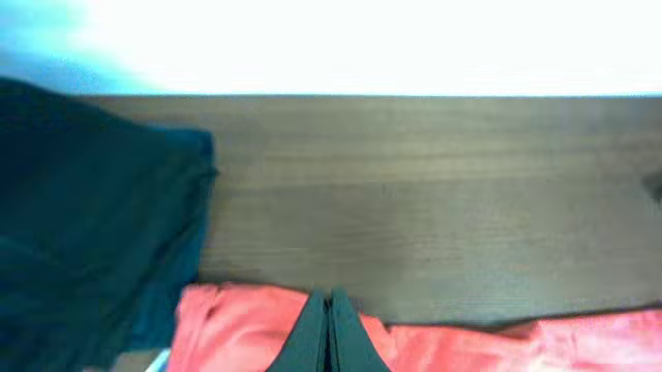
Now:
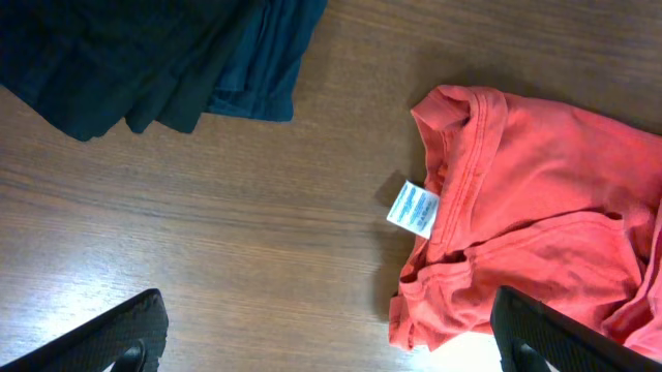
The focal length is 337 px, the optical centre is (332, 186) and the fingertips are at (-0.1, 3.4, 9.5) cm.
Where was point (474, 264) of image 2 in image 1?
out of view
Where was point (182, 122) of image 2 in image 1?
[104, 362]
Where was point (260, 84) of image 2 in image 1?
[159, 322]
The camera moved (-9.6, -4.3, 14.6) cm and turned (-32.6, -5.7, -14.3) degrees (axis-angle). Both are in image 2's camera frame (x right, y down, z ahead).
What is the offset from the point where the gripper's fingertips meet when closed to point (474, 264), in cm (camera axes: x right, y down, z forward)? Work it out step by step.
Match in image 1: out of view, so can't triangulate
Depth ≈ 26.7 cm
Right of the camera = (x - centre x) * depth / focal length = (474 - 332) * 26.7 / 337 = 11.3 cm
Down from the camera = (y - centre y) * depth / focal length = (264 - 186) * 26.7 / 337 = 6.2 cm
From the fingertips = (right, down, depth) - fingertips = (11.3, 6.2, 26.7) - (-0.1, 3.4, 9.5) = (11.4, 2.8, 17.2) cm
Between the fingers? no
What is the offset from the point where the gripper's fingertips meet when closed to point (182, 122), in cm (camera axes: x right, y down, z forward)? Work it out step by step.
Match in image 1: (104, 362)
Lens distortion: small, but the point shifts too little to triangulate reliably
Depth ≈ 21.4 cm
Right of the camera = (x - centre x) * depth / focal length = (182 - 332) * 21.4 / 337 = -9.5 cm
Down from the camera = (y - centre y) * depth / focal length = (122 - 186) * 21.4 / 337 = -4.1 cm
From the fingertips = (right, down, depth) - fingertips = (-9.5, -4.1, 21.4) - (-0.1, 3.4, 9.5) = (-9.4, -7.5, 11.9) cm
Between the fingers? no
